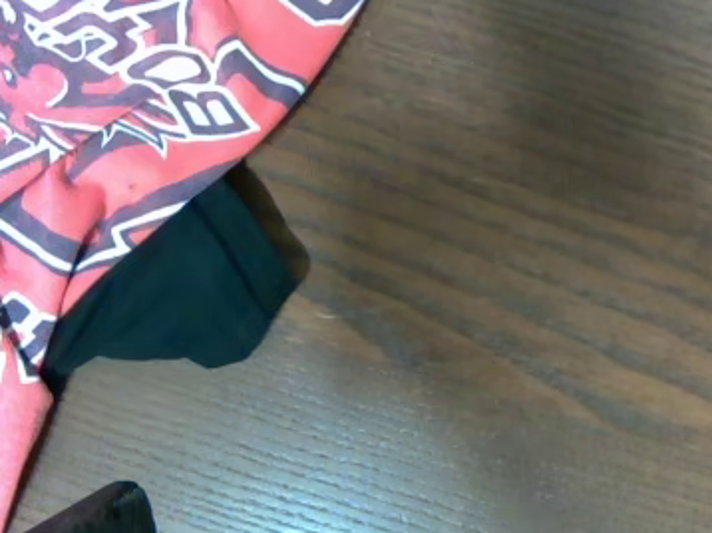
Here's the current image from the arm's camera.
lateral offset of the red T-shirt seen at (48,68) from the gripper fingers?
11.9 cm to the left.
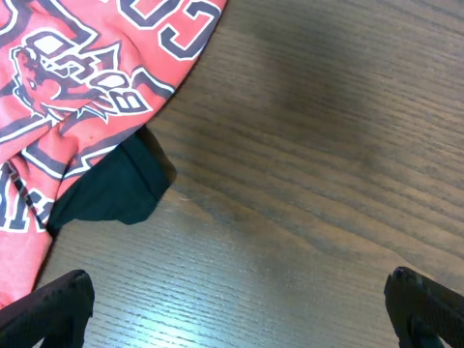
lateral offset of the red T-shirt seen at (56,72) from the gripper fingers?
11.8 cm to the left.
